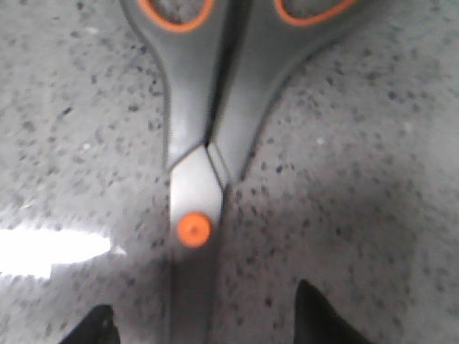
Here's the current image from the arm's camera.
Question: The scissors sideways from the fingers: how far (cm)?
Answer: 0.4 right

Question: In image space from the wrist cam, does the gripper go up or down toward the scissors?
Answer: up

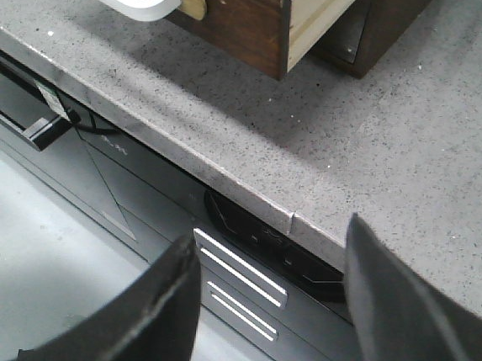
Question: The drawer at (264,9) sideways from the fingers: how far (cm)?
Answer: 0.5 left

Question: In image space from the wrist cam, does the gripper go up or down toward the drawer at (264,9)?
Answer: up

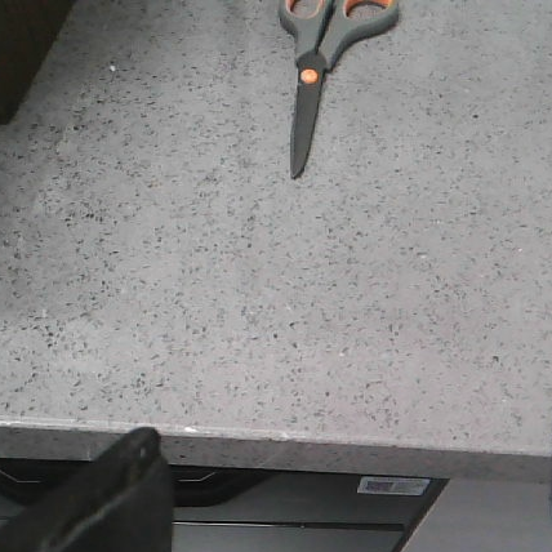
Question: The scissors sideways from the fingers: how far (cm)?
Answer: 2.5 left

Question: In image space from the wrist cam, does the gripper go up or down toward the scissors?
Answer: up

